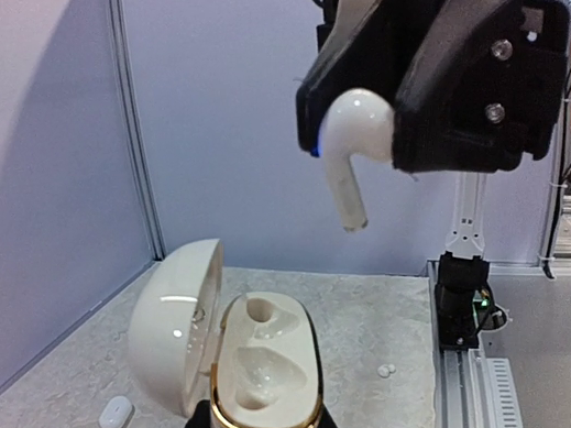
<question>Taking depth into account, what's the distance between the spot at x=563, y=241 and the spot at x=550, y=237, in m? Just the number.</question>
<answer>0.198</answer>
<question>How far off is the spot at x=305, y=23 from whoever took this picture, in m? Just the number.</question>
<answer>0.730</answer>
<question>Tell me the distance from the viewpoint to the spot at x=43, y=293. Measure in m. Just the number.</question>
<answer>0.655</answer>
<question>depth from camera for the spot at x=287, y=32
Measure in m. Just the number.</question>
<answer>0.747</answer>
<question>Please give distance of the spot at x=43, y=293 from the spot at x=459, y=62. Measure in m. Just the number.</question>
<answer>0.818</answer>
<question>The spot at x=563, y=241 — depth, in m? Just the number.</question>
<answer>0.830</answer>
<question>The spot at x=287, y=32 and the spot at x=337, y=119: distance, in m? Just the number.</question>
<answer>0.769</answer>
